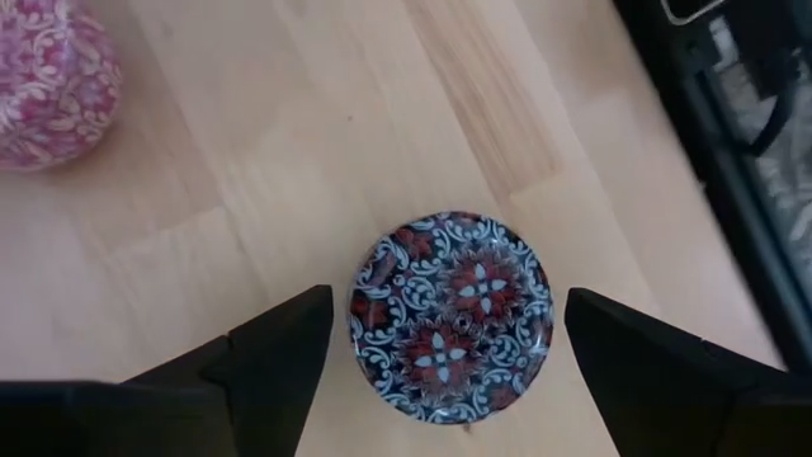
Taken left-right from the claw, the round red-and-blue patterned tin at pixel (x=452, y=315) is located 0.2 cm right.
